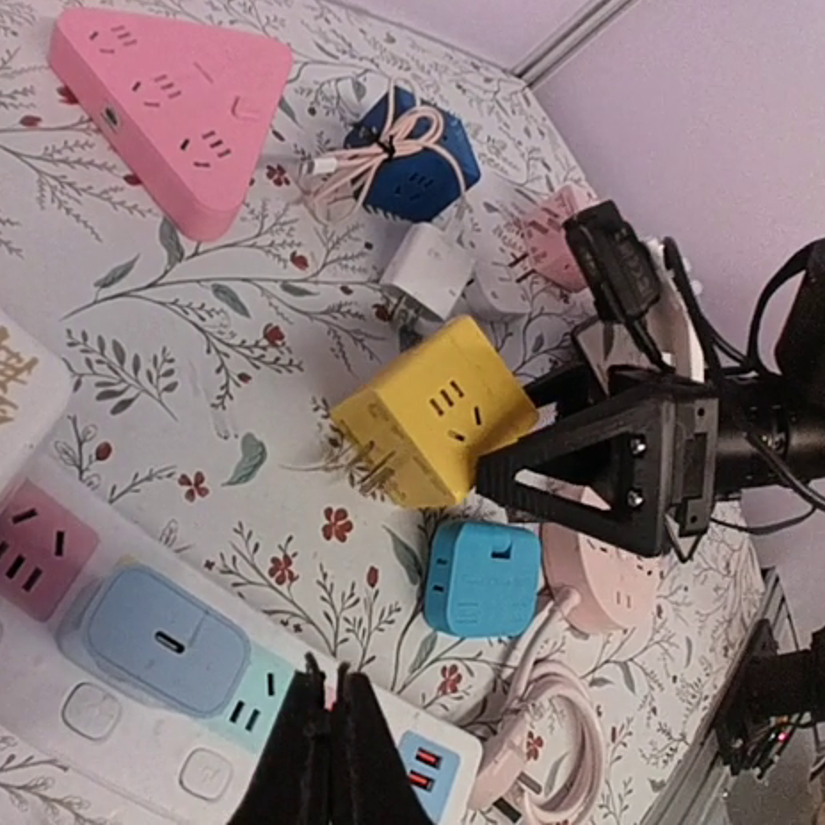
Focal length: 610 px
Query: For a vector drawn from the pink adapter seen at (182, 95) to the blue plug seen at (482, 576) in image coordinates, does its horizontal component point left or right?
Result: Right
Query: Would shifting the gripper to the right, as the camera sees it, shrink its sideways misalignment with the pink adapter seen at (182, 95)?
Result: No
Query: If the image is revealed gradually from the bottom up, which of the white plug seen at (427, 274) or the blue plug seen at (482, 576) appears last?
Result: The white plug
